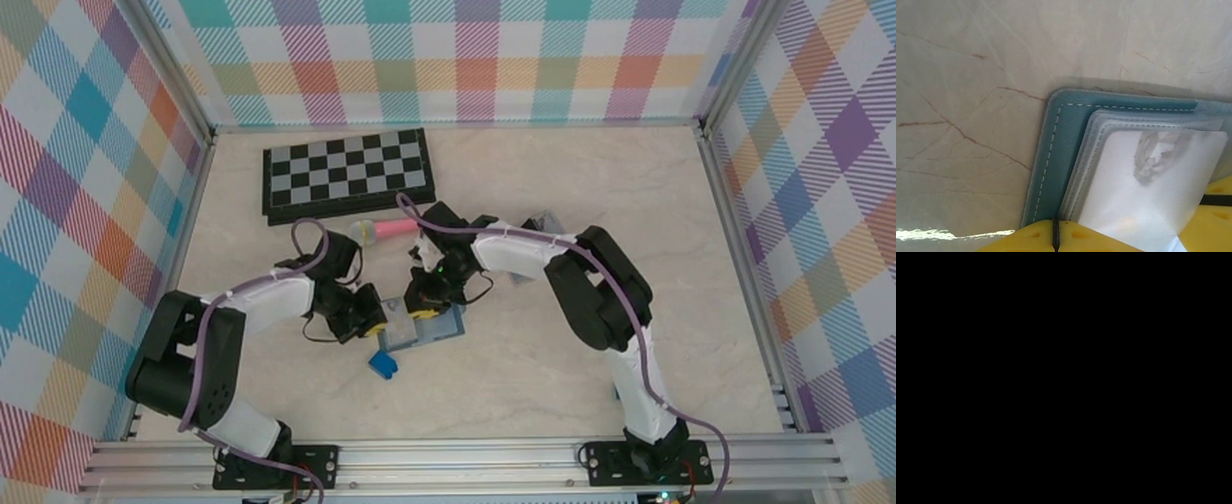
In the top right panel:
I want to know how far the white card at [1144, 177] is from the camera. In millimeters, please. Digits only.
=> 92
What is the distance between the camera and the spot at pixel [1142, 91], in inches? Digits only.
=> 3.4
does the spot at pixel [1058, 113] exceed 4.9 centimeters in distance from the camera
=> yes
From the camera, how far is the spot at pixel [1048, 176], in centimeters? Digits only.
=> 8.1
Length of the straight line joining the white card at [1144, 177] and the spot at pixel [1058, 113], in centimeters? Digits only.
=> 4.2
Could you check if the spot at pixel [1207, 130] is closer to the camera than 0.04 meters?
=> no
